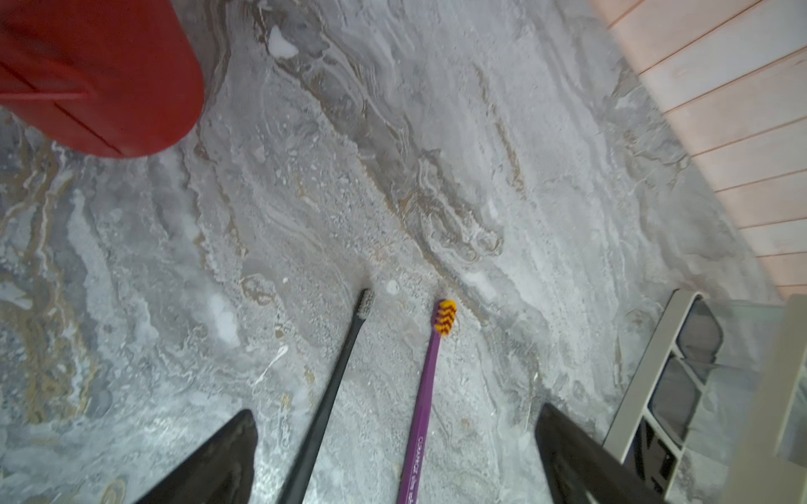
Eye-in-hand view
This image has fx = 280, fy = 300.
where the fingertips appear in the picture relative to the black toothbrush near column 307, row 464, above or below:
above
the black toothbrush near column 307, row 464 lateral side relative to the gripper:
left
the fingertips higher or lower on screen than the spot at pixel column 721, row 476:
higher
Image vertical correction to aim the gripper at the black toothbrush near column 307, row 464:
down
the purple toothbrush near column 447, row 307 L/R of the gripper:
right
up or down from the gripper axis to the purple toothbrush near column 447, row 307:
down
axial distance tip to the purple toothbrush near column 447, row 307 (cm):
11
